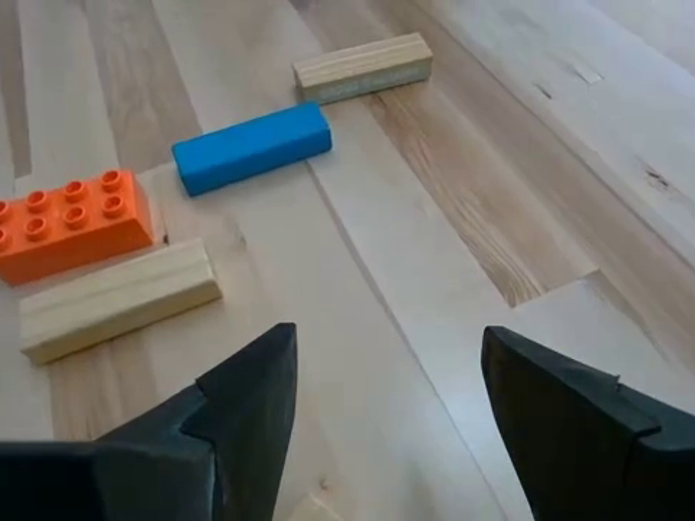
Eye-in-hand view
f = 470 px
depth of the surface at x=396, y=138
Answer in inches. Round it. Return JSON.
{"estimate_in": 10}
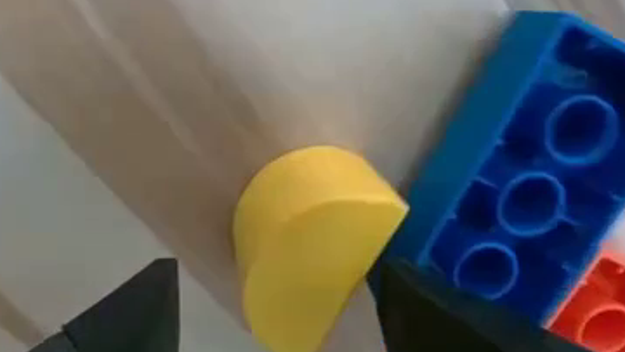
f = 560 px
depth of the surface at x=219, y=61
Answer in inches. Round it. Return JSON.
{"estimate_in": 4}
